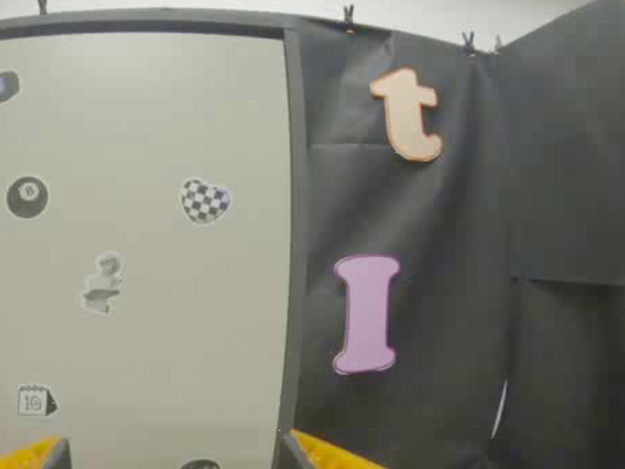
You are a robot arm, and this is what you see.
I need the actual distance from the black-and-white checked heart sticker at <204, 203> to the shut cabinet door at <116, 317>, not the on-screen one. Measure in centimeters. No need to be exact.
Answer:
I get 16 centimeters.
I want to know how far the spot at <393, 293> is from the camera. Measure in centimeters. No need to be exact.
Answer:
It's about 105 centimeters away.
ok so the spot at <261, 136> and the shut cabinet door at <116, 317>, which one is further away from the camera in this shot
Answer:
It would be the spot at <261, 136>.
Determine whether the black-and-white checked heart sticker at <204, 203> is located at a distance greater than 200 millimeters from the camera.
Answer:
yep
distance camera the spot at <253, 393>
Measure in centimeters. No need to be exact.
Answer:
Close to 43 centimeters.
